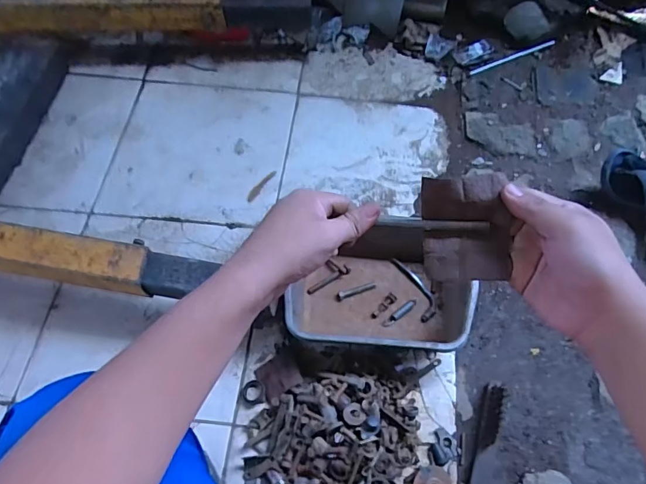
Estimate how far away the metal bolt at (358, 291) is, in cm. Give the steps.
Edges: (335, 299), (375, 283)
True span ≈ 8.7 cm
Apparent span = √((375 − 335)² + (299 − 283)²) = 43 px
Focal length ≈ 460 px
Depth = focal length × true span / apparent span = 460 × 8.7 / 43 = 93.1 cm
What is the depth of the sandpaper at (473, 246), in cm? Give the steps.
Edges: (467, 176), (467, 280)
True span ≈ 9.1 cm
Apparent span = 280 − 176 = 104 px
Depth = focal length × true span / apparent span = 460 × 9.1 / 104 = 40.2 cm
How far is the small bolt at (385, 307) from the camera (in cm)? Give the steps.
Edges: (370, 317), (394, 294)
True span ≈ 6.6 cm
Apparent span = √((394 − 370)² + (317 − 294)²) = 33 px
Depth = focal length × true span / apparent span = 460 × 6.6 / 33 = 92.0 cm
